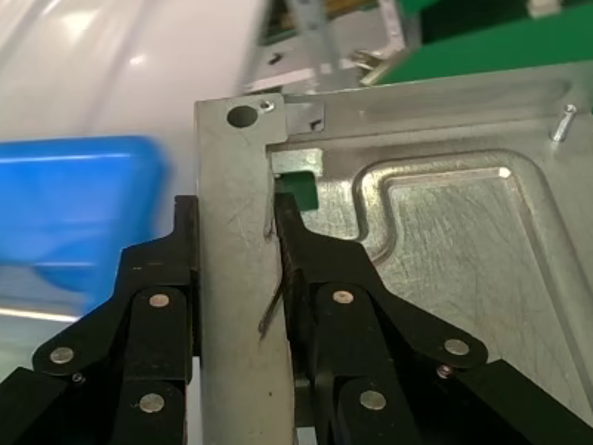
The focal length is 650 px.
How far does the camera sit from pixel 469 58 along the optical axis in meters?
0.781

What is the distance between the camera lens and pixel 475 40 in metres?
0.799

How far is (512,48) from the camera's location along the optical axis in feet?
2.516

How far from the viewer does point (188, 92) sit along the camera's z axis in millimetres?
443
